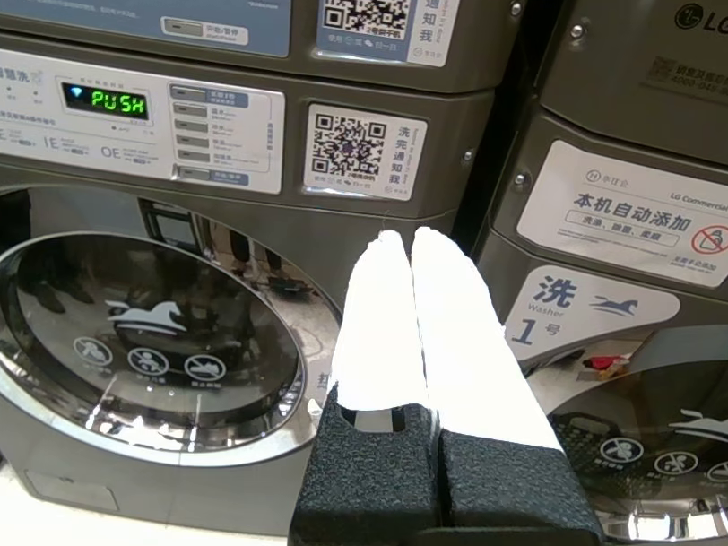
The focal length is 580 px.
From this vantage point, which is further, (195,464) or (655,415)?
(195,464)

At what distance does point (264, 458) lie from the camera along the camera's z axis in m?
0.91

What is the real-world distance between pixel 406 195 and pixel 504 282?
0.14m

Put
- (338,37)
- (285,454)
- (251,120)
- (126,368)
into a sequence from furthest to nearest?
(285,454) > (126,368) > (251,120) > (338,37)

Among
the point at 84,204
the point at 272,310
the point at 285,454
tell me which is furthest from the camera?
the point at 285,454

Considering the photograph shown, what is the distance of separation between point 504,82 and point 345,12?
185 mm

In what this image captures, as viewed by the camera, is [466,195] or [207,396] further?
[207,396]

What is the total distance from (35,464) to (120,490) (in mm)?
152

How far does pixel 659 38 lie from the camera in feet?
1.31

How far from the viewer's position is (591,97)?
445 mm

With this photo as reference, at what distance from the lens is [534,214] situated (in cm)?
53.0

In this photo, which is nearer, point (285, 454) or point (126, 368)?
point (126, 368)

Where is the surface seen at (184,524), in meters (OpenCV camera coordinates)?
(-0.353, 0.494, 1.140)

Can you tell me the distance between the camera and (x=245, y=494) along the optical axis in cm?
101.9

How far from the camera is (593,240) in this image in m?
0.53

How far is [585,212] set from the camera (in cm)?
50.8

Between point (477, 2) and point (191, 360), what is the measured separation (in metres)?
0.56

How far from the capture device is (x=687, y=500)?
0.84 meters

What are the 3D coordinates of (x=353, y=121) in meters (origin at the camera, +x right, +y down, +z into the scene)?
(-0.009, -0.127, 0.491)

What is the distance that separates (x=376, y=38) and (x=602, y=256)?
28.3 centimetres

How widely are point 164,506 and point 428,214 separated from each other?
831 mm

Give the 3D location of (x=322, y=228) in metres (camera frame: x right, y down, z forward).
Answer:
(-0.041, -0.044, 0.576)

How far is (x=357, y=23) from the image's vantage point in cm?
43.1
